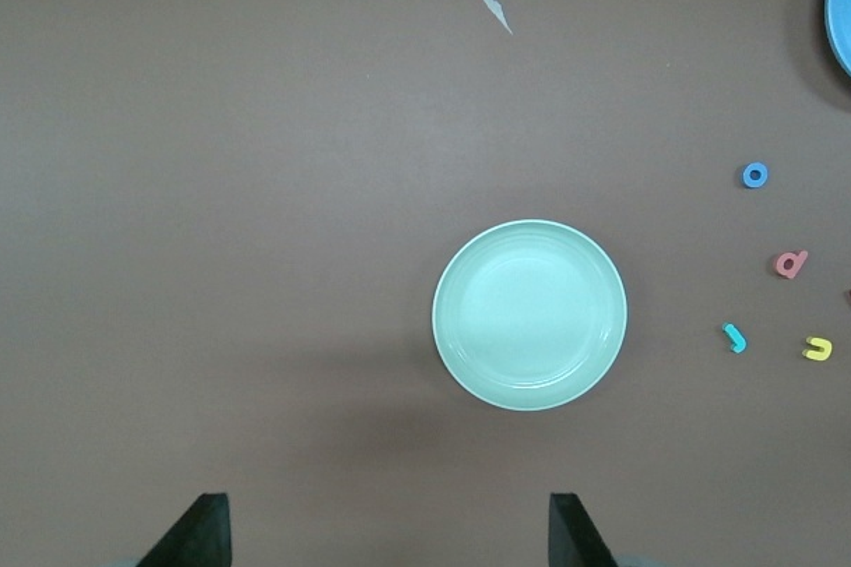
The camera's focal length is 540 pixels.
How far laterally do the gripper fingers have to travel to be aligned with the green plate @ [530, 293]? right 4.7 inches
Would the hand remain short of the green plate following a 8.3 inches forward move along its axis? yes
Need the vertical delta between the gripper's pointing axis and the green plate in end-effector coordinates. up 1.3 inches
